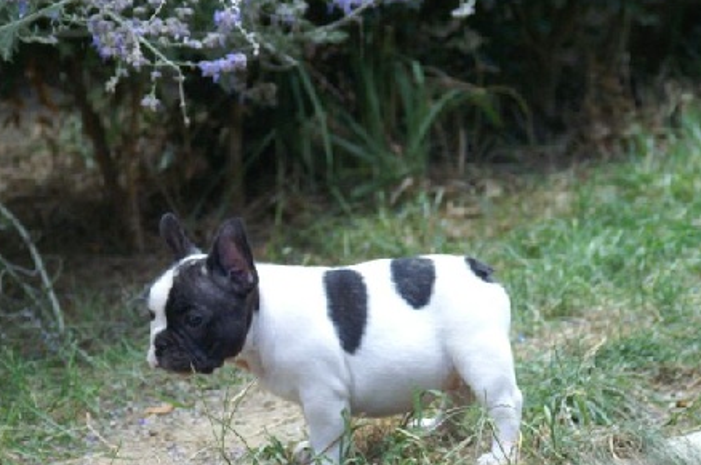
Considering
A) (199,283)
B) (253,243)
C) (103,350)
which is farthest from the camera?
(253,243)

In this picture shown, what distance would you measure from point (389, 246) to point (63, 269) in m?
1.41

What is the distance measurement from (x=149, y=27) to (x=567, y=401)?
5.55 feet

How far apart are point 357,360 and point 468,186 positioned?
6.34 metres

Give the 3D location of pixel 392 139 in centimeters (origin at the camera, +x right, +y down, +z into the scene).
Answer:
(19, -41, 1471)

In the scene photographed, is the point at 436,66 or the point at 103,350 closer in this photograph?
the point at 103,350

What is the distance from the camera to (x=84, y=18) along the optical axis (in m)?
9.29

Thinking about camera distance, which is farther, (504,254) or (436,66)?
(436,66)

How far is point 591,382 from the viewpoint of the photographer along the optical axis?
30.4 ft

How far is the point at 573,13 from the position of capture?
51.7 feet

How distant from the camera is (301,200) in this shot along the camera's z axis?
14.1m

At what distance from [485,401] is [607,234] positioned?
4.23 metres

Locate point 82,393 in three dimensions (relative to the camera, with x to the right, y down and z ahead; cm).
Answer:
(-82, 49, 1015)

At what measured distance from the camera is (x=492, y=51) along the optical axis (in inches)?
616

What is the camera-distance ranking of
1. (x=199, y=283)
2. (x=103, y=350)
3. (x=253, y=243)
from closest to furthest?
1. (x=199, y=283)
2. (x=103, y=350)
3. (x=253, y=243)

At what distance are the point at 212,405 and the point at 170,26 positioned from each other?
7.07 ft

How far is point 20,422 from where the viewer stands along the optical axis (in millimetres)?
9729

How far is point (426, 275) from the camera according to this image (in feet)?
27.4

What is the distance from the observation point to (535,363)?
9824mm

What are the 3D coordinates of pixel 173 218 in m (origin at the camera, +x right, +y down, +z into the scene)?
(-0.44, -0.04, 8.36)

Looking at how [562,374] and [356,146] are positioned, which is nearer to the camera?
[562,374]

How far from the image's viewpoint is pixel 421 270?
8.38 metres

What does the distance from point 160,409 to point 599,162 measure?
527cm
